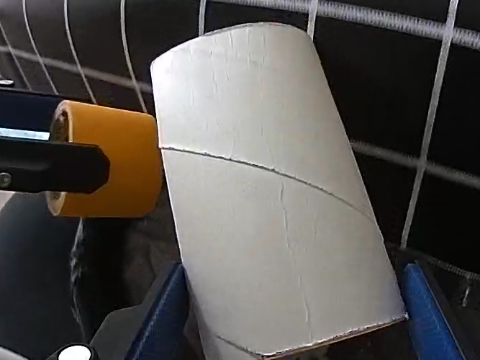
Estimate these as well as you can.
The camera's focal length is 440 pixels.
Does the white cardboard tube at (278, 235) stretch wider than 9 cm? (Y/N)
N

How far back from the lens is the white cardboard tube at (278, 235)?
4.2 in

